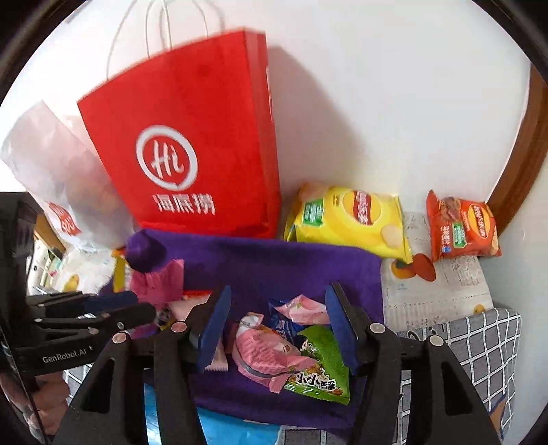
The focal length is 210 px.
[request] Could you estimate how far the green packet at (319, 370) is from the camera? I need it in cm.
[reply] 15.3 cm.
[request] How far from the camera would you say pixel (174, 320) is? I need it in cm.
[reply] 21.2 cm.
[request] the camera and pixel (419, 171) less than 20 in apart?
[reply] Yes.
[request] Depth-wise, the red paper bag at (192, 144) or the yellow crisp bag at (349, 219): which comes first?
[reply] The red paper bag.
